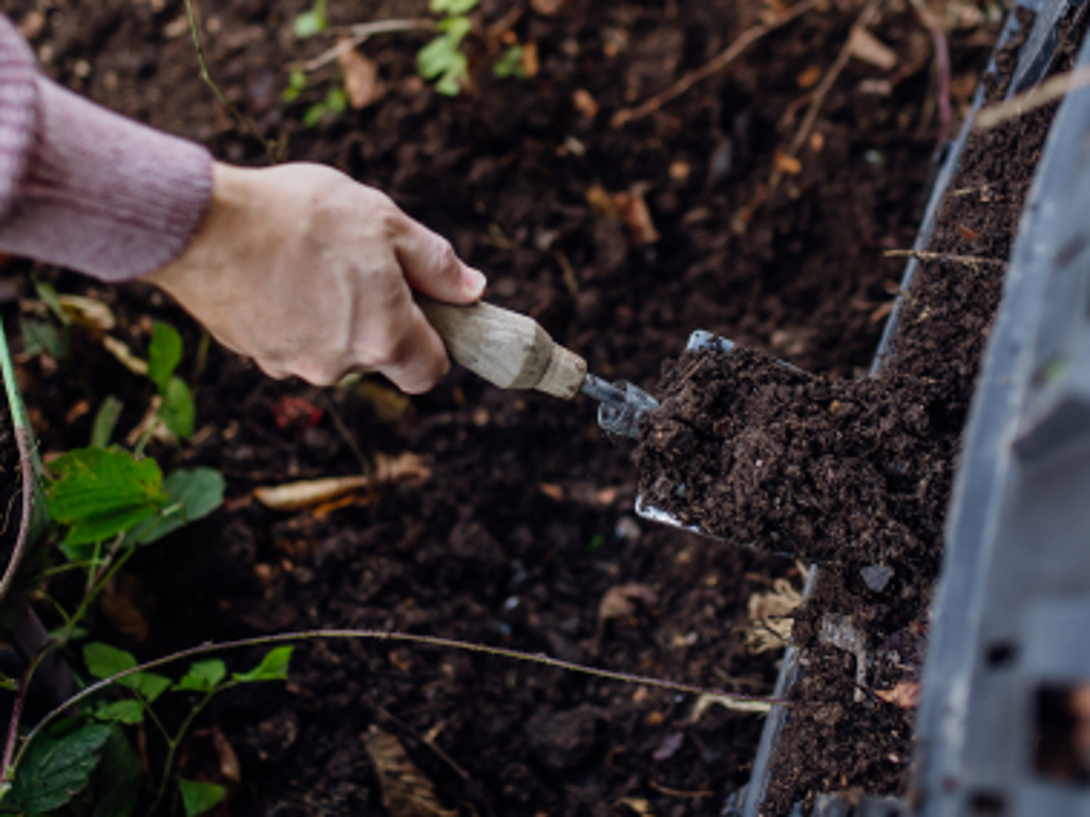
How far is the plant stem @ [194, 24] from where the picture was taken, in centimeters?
It's about 62.6 centimeters away.
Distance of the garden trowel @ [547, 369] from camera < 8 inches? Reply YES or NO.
NO.
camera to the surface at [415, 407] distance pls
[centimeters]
Roughly 69.3 centimeters from the viewpoint.
